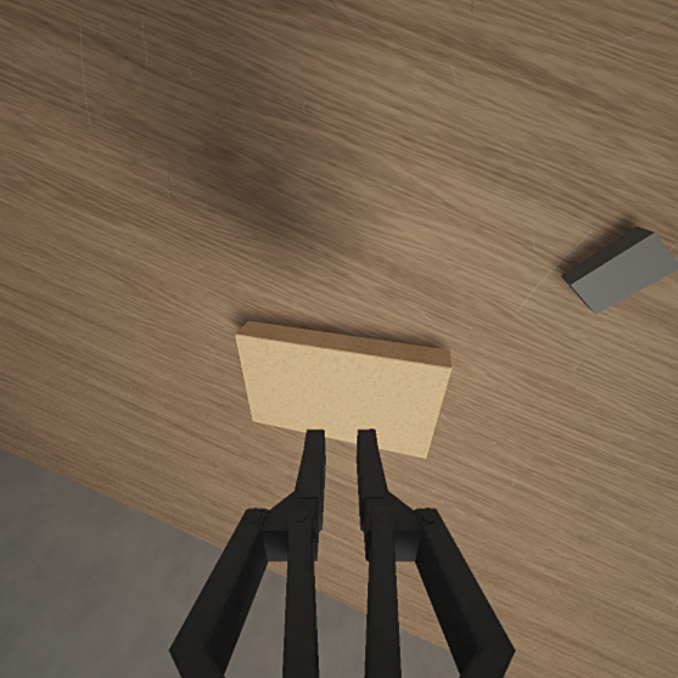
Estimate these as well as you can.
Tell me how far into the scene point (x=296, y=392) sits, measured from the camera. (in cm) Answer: 26.4 cm
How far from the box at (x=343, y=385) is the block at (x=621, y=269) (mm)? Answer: 190 mm
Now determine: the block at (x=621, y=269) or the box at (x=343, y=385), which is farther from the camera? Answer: The box
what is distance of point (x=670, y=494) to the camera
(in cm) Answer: 25.2 cm
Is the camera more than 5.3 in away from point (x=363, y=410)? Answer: Yes
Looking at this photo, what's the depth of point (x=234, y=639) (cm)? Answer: 8.2 cm
